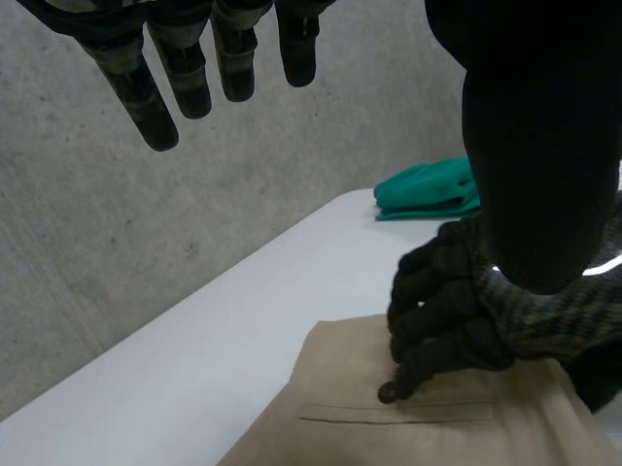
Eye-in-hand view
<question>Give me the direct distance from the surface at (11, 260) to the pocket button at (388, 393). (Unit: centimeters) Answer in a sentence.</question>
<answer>A string stretched from the surface at (11, 260) to the pocket button at (388, 393) would measure 54.2 cm.</answer>
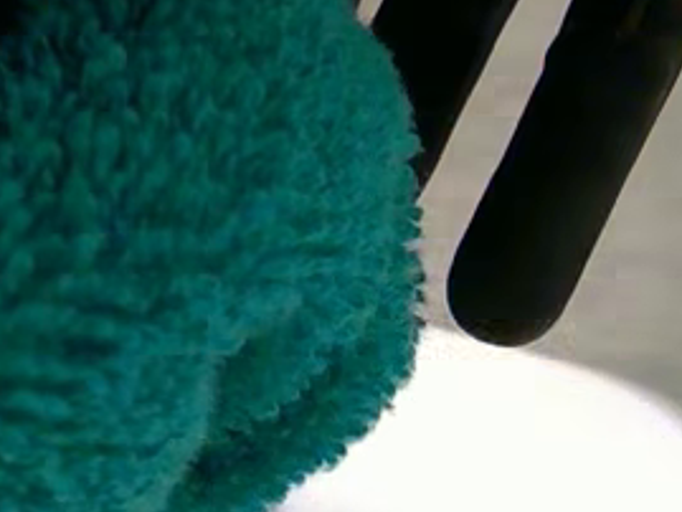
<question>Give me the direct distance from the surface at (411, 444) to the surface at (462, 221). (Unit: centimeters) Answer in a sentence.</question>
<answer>A string stretched from the surface at (411, 444) to the surface at (462, 221) would measure 22.2 cm.</answer>
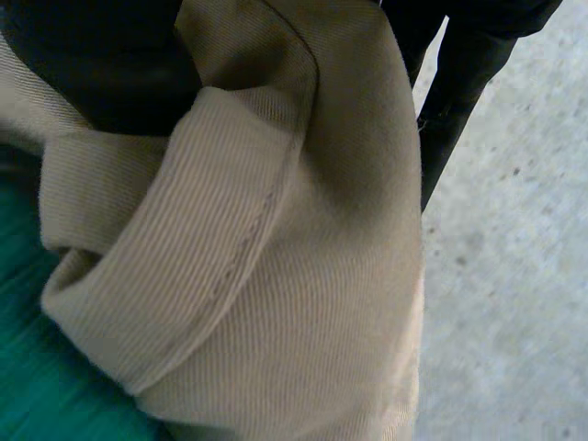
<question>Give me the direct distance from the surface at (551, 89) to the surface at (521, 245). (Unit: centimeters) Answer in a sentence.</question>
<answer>A string stretched from the surface at (551, 89) to the surface at (521, 245) would measure 22.3 cm.</answer>
